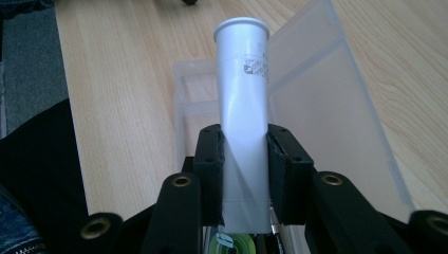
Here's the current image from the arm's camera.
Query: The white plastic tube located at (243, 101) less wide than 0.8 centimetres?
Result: no
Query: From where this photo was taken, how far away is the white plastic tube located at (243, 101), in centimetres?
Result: Roughly 9 centimetres.
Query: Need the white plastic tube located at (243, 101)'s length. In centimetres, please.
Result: Roughly 9 centimetres at its longest.
